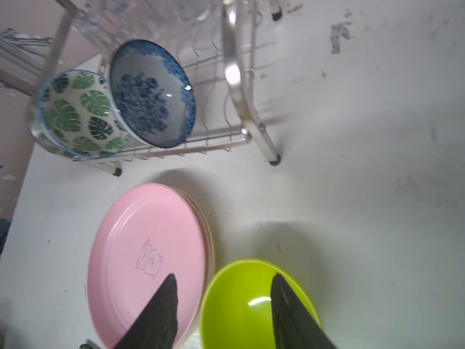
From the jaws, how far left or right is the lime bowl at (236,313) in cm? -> 1.3 centimeters right.
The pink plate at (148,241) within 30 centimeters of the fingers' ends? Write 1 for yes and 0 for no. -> 1
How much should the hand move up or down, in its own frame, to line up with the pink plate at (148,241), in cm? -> 12.4 centimeters down.
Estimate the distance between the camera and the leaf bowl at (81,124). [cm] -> 31.0 centimeters.
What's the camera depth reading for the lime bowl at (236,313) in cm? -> 20.0 centimeters.
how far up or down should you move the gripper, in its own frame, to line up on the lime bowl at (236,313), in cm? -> 12.3 centimeters down.
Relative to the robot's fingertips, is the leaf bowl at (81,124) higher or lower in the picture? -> Higher.
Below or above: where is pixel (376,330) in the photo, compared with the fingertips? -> Below.
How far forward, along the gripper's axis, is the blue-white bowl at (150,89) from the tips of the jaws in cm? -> 23.2 centimeters.
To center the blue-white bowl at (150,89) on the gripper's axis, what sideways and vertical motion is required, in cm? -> 9.9 centimeters left, then 6.1 centimeters up.
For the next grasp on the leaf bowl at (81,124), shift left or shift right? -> Left.
